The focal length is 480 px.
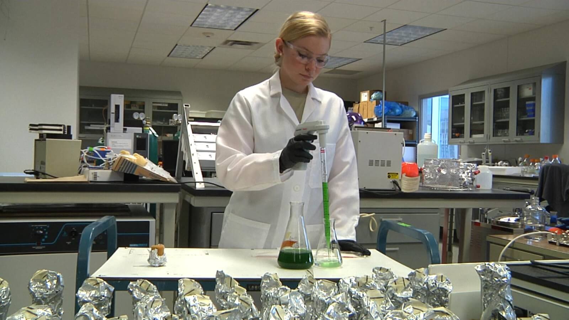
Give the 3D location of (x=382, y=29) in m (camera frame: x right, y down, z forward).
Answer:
(1.09, -1.46, 5.32)

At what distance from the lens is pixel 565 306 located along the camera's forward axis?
75cm

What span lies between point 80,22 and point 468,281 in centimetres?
551

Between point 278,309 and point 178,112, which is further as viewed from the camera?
point 178,112

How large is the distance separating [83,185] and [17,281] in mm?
465

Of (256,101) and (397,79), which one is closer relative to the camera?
(256,101)

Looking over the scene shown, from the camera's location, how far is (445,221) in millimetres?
2854

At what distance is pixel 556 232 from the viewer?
6.36 feet

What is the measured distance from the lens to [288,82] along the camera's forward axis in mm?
1569

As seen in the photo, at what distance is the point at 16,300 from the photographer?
6.28 ft

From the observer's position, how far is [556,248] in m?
1.80

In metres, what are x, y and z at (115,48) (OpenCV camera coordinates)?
(-2.37, -1.56, 6.66)

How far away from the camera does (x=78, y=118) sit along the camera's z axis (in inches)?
277

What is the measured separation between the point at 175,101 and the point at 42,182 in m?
5.90

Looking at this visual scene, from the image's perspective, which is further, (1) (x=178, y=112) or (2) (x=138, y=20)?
(1) (x=178, y=112)

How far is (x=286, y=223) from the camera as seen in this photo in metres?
1.48

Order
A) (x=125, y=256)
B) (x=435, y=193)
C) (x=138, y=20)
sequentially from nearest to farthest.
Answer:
(x=125, y=256)
(x=435, y=193)
(x=138, y=20)

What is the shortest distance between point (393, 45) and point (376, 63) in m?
1.28

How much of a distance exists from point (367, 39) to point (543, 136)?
7.38ft

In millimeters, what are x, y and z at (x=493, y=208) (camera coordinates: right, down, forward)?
(1159, 268, 2646)

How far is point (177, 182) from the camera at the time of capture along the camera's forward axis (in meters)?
2.37

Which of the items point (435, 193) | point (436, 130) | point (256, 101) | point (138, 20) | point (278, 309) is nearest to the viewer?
point (278, 309)

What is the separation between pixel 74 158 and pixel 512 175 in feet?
13.8
